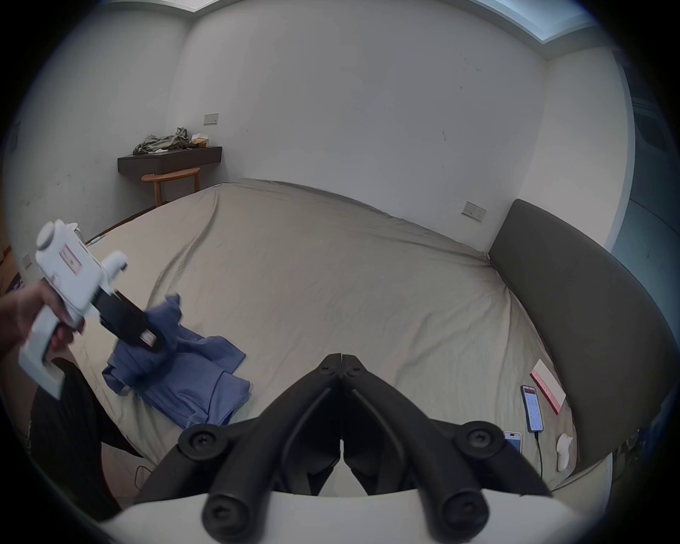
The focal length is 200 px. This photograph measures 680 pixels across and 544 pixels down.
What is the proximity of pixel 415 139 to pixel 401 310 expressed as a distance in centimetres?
111.0

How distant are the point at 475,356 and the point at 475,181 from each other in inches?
46.32

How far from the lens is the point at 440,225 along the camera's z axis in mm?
1294

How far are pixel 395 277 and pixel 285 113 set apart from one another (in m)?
1.34

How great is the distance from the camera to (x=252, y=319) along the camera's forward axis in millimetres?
414

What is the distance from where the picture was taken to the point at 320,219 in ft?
3.18

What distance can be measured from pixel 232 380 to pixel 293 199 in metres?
1.05

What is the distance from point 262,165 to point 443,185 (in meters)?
1.32

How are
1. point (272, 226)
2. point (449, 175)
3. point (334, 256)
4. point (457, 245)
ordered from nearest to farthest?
point (334, 256)
point (272, 226)
point (449, 175)
point (457, 245)

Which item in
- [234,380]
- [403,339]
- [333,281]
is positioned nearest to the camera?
[234,380]

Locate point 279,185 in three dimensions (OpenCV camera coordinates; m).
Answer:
(-0.435, -0.629, 1.331)

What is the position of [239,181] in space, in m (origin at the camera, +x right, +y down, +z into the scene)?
(-0.747, -0.687, 1.296)

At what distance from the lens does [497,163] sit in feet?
3.12

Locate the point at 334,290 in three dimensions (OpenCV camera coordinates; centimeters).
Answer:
(-1.5, 5.1, 55.9)

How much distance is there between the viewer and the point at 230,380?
28.1cm

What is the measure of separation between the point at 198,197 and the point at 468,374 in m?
1.42

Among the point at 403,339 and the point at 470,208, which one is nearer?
the point at 403,339

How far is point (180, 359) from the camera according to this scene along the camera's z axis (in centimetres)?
27.0

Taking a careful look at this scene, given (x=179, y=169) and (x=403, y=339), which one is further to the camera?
(x=179, y=169)

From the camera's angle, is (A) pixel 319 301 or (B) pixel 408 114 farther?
(B) pixel 408 114

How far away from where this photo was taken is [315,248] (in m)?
0.72

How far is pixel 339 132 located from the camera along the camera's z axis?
112.2cm

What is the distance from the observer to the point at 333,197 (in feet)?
4.40
